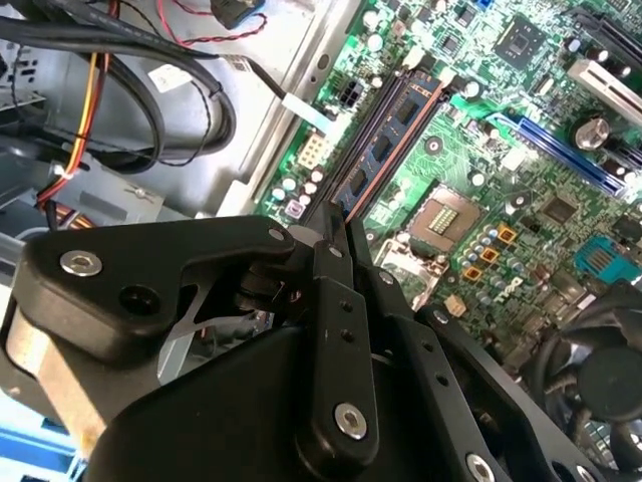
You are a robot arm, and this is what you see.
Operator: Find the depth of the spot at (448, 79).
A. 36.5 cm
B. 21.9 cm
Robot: B. 21.9 cm
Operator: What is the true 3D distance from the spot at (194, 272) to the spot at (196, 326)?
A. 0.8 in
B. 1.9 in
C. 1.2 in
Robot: A. 0.8 in
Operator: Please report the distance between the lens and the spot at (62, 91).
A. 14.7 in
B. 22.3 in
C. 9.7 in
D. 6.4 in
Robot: C. 9.7 in
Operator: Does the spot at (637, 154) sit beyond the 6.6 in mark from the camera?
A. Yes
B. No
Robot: A. Yes
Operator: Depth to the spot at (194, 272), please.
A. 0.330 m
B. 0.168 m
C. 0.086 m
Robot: C. 0.086 m
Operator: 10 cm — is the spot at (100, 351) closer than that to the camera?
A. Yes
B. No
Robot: A. Yes
